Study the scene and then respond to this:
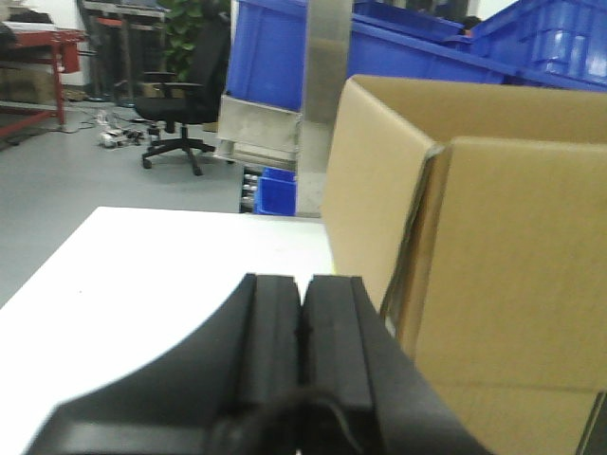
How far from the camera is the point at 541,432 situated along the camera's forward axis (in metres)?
0.271

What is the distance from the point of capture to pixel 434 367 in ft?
0.831

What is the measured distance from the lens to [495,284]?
0.235m

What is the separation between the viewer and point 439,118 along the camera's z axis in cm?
47.3

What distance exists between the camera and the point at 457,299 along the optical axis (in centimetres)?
23.8

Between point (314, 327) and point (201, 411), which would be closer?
point (201, 411)

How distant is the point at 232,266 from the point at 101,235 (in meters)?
0.203

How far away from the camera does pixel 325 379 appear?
7.6 cm

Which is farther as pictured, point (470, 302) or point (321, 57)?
point (321, 57)

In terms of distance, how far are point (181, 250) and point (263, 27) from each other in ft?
1.202

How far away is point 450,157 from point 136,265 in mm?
481

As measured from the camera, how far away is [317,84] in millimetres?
666

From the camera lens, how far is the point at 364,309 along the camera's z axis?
0.316 ft

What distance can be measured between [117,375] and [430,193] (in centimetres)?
34.3

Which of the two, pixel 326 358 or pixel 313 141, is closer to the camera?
pixel 326 358

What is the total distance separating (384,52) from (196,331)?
2.353 ft

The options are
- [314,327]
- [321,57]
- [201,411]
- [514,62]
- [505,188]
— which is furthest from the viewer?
[514,62]

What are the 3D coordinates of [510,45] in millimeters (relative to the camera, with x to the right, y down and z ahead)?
(414, -310, 906)

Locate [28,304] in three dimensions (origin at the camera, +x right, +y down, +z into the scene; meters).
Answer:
(-0.286, 0.106, 0.506)

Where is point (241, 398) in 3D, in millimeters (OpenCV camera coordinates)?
(-8, 30, 73)

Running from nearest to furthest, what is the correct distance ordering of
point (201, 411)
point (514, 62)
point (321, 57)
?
1. point (201, 411)
2. point (321, 57)
3. point (514, 62)

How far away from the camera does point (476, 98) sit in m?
0.470

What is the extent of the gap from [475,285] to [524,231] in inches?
1.38
